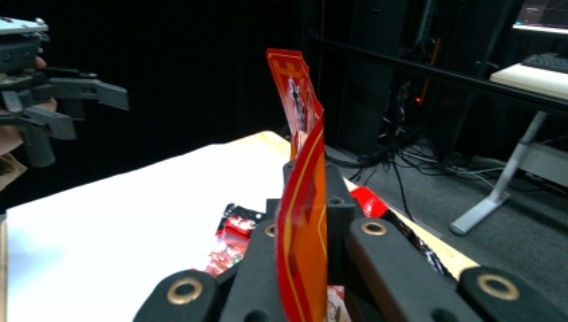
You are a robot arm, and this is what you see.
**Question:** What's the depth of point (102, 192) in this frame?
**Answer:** 55.2 cm

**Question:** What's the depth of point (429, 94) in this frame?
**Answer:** 194.0 cm

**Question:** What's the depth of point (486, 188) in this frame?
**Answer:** 169.0 cm

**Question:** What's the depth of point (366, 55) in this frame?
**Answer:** 121.9 cm

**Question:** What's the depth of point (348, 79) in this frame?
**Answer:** 164.0 cm

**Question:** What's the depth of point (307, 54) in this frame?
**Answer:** 151.0 cm

